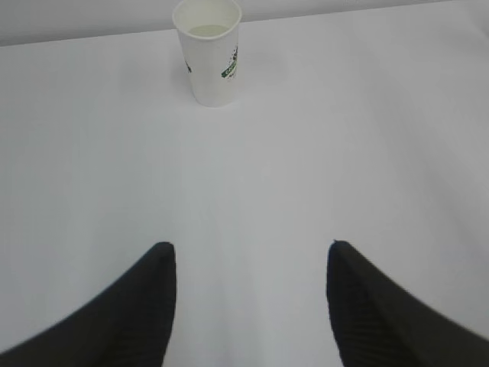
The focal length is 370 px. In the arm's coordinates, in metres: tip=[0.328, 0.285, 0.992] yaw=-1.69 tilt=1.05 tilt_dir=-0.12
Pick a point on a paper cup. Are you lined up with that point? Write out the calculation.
Paper cup: at (210, 52)
Spot straight below the gripper: below the image
Offset right in the image ≈ -0.044 m
Offset up in the image ≈ 0.320 m
Image right, in the arm's axes = (cos(yaw), sin(yaw)) = (cos(-1.69), sin(-1.69)) = (-0.119, -0.993)
Image up, in the arm's axes = (-sin(yaw), cos(yaw)) = (0.993, -0.119)
Move = offset right × image right + offset up × image up = -0.044 × (-0.119, -0.993) + 0.320 × (0.993, -0.119) = (0.323, 0.006) m
Target = tip + move = (0.328, 0.285) + (0.323, 0.006) = (0.651, 0.291) m
Distance to move = √(0.323² + 0.006²) = 0.323 m
Lined up (within 0.02 m)? 0.323 ≥ 0.02, so no
